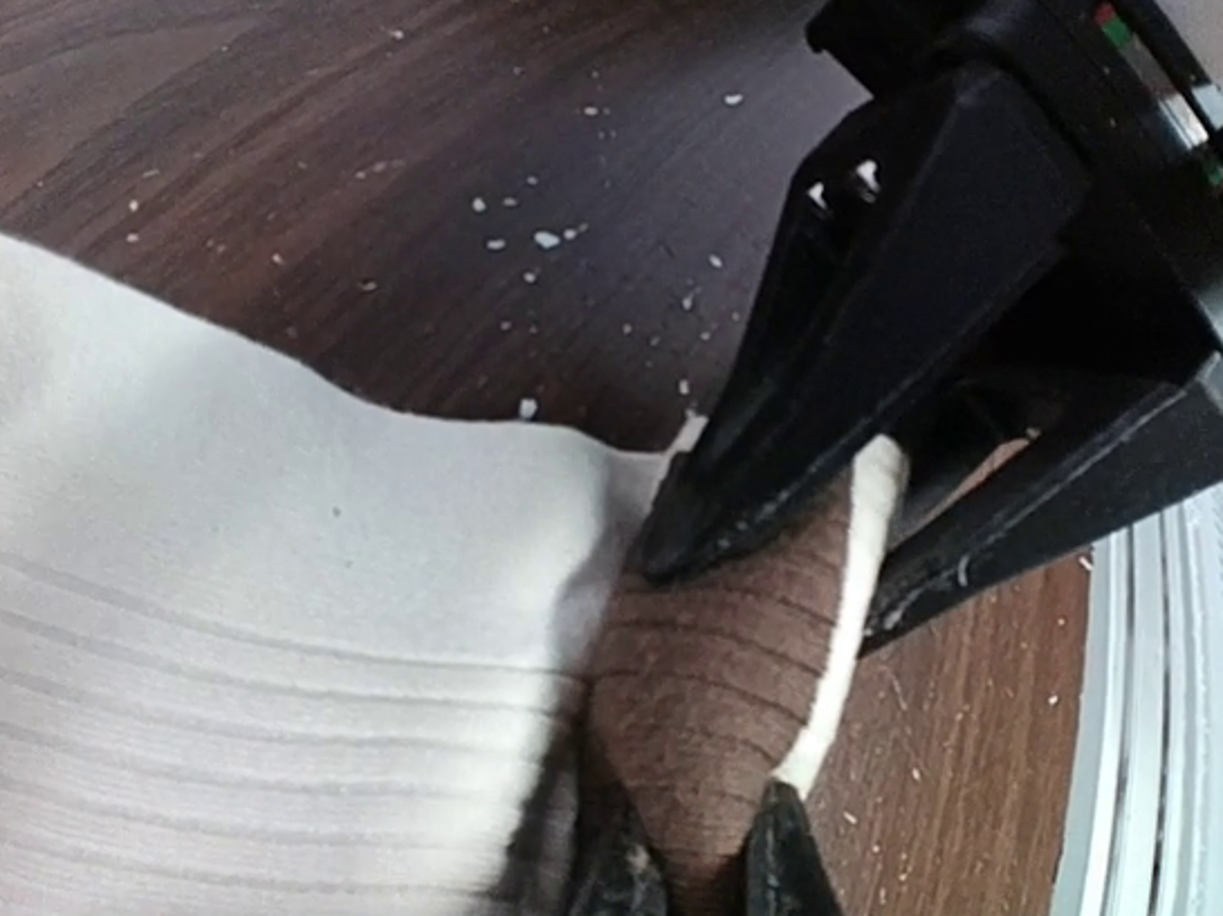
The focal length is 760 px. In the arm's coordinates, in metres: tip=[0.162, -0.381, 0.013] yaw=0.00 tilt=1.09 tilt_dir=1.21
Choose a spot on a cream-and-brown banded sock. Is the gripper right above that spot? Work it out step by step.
Cream-and-brown banded sock: at (725, 667)
Where the gripper would land: (704, 815)
Offset right in the image ≈ -0.008 m (measured parallel to the ground, though from here the point appears right of the landing spot)
Offset up in the image ≈ 0.017 m
Image right, in the arm's axes = (cos(yaw), sin(yaw)) = (cos(0.00), sin(0.00)) = (1.000, 0.000)
Image up, in the arm's axes = (-sin(yaw), cos(yaw)) = (0.000, 1.000)
Move = offset right × image right + offset up × image up = -0.008 × (1.000, 0.000) + 0.017 × (0.000, 1.000) = (-0.008, 0.017) m
Goal = tip + move = (0.162, -0.381) + (-0.008, 0.017) = (0.154, -0.364) m
Length of the move = √((-0.008)² + 0.017²) = 0.019 m
Lined up (within 0.02 m)? 0.019 < 0.02, so yes
